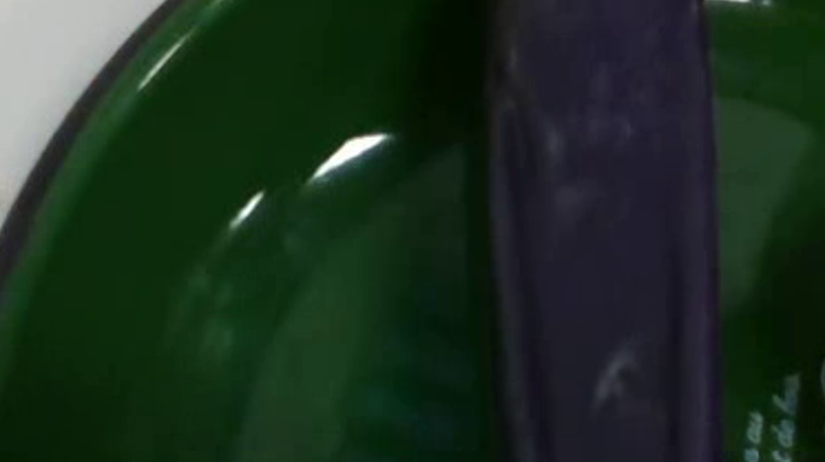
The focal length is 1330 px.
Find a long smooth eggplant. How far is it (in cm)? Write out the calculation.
Position in the image: (604, 292)
Opposite edges: (499, 325), (717, 316)
Span in pixels = √((717 − 499)² + (325 − 316)²) = 218 px
True span ≈ 3.0 cm
Depth = focal length × true span ÷ span in pixels = 1330 × 3.0 ÷ 218 = 18.3 cm
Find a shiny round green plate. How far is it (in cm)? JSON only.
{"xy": [153, 405], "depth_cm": 21.7}
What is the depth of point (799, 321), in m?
0.23
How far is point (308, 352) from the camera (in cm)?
22.6
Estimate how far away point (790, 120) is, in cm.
23.3
